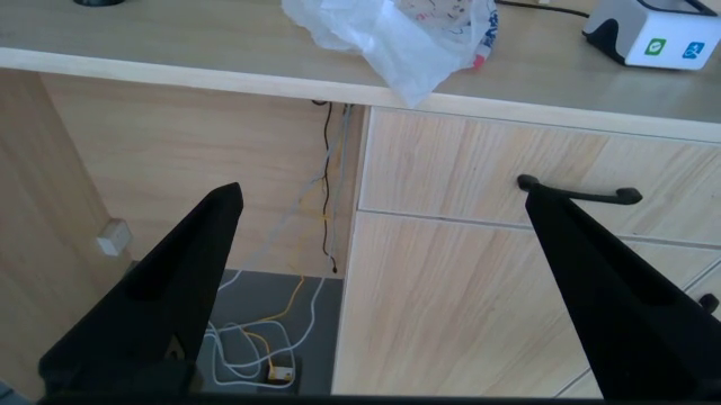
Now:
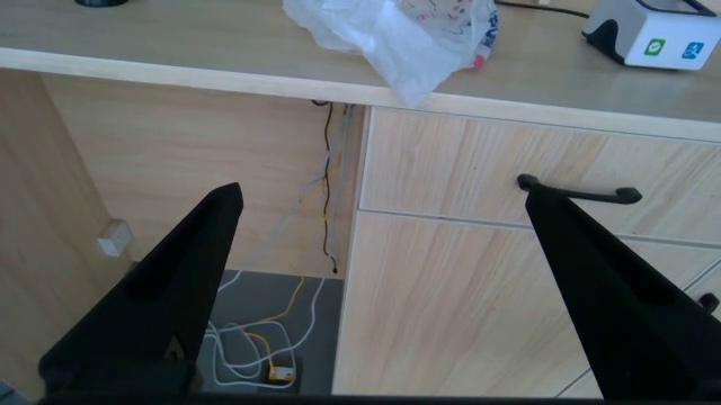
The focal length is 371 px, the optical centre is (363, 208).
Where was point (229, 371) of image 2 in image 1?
[228, 371]
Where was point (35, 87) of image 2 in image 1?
[34, 86]
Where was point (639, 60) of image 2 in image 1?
[639, 59]
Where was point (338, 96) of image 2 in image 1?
[337, 96]
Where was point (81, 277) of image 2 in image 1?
[81, 276]
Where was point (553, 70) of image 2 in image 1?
[553, 70]
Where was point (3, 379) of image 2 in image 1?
[3, 380]
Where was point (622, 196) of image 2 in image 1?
[622, 196]
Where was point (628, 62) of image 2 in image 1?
[628, 62]
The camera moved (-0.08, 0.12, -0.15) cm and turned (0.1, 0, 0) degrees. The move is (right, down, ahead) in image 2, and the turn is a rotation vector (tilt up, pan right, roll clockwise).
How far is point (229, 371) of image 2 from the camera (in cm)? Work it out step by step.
In image 1: (228, 371)
Lens distortion: small
With the camera's turn undone = (228, 371) rotated by (-0.1, 0, 0) degrees = (228, 372)
Disparity in x = 228 - 229 = -1 px, too small to triangulate
Estimated depth ≈ 108.7 cm
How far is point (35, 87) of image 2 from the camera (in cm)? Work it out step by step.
In image 1: (34, 86)
Lens distortion: small
With the camera's turn undone = (34, 86) rotated by (-0.1, 0, 0) degrees = (34, 87)
Disparity in x = 34 - 35 = -1 px, too small to triangulate
Estimated depth ≈ 84.9 cm
